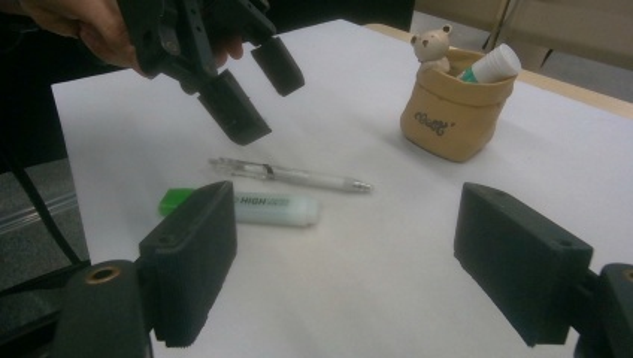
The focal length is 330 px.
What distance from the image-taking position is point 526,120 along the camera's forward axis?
34.9 centimetres

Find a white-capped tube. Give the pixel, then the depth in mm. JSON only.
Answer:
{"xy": [493, 63], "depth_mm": 248}

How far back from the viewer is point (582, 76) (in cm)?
197.1

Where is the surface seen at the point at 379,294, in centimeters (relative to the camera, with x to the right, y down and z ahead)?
(3.9, 7.1, 19.8)

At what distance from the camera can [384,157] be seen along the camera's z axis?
304 mm

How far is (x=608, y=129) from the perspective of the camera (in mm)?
333

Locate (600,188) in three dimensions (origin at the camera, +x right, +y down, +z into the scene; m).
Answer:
(0.236, 0.008, 0.267)

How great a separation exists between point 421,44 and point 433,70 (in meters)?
0.02

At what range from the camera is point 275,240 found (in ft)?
0.76

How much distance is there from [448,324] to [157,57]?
0.685 feet

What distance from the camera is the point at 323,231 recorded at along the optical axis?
23.7 centimetres

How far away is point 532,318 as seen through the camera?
0.224ft

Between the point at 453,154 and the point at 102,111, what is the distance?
386 mm

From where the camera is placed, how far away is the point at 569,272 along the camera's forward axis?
0.204 feet

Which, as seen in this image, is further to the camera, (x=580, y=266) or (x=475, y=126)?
(x=475, y=126)

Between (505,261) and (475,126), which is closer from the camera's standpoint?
(505,261)

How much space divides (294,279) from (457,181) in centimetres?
16.4

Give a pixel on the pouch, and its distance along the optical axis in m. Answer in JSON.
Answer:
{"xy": [456, 112], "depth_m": 0.266}

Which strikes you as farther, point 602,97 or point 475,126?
point 602,97
